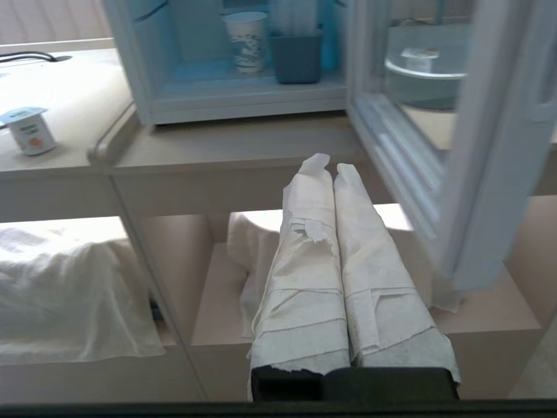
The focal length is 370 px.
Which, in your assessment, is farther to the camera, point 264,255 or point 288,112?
point 264,255

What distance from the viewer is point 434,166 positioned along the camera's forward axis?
381mm

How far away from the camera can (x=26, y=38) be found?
1.142 meters

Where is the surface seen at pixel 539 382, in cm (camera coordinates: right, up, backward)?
(81.8, -54.4, -112.3)

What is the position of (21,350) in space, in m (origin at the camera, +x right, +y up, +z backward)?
(-0.611, -0.339, -0.923)

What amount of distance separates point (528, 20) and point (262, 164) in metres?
0.403

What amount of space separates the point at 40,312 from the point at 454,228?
0.970 metres

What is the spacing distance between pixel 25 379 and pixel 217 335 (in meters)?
0.512

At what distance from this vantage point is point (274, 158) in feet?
1.831

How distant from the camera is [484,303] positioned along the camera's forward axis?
909 mm

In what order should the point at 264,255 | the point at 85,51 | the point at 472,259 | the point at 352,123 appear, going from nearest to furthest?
the point at 472,259, the point at 352,123, the point at 264,255, the point at 85,51

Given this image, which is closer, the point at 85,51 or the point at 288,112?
the point at 288,112

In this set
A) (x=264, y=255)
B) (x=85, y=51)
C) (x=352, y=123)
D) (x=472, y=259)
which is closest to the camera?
(x=472, y=259)

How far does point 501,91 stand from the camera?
218mm

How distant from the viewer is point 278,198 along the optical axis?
608 mm

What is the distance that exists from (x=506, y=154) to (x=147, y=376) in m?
0.992

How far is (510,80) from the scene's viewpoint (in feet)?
0.701

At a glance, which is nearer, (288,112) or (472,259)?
(472,259)

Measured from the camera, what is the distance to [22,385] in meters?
0.993

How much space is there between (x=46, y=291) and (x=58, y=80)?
1.625 ft

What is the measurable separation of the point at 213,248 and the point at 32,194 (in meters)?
0.564

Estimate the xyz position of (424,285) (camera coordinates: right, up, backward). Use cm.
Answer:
(32.5, -17.0, -82.0)

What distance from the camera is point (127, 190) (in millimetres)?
610
